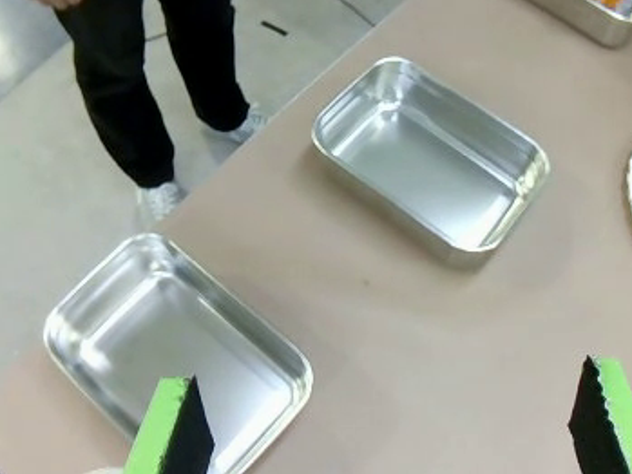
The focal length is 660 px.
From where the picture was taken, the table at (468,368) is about 20.1 in away.
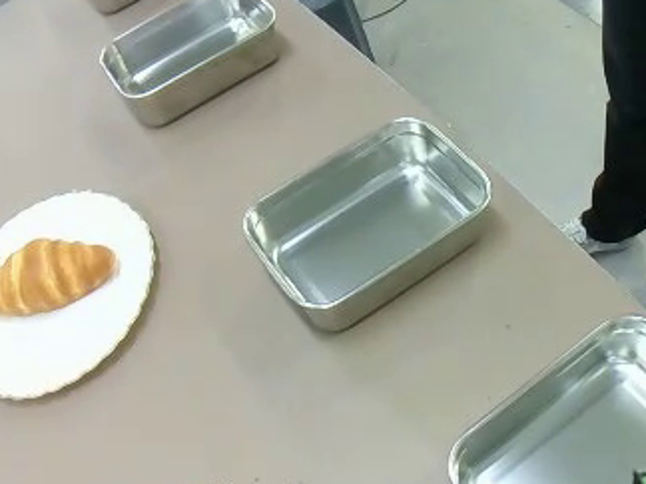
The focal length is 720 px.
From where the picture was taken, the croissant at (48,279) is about 24.5 in away.
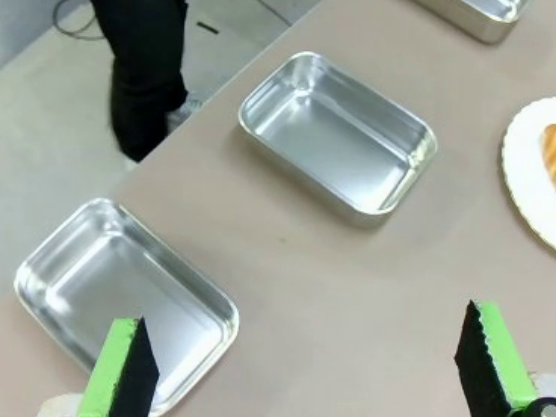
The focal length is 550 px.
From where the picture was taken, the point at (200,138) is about 23.1 in away.
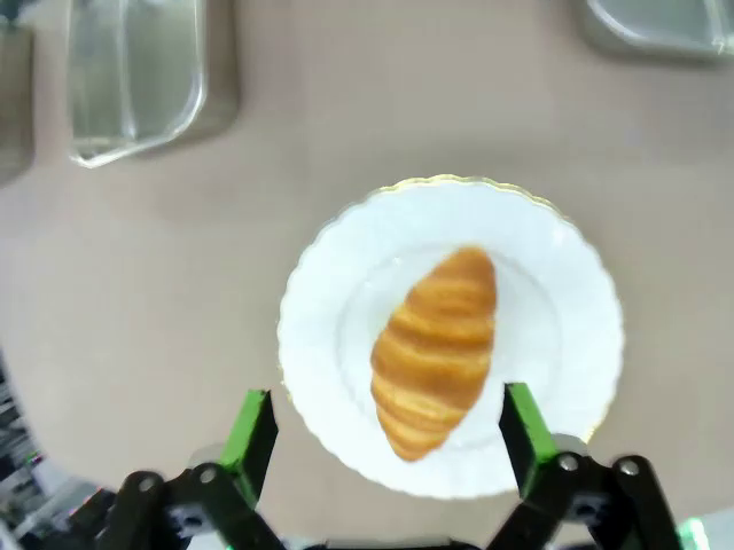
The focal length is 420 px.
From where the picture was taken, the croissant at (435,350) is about 8.5 in away.
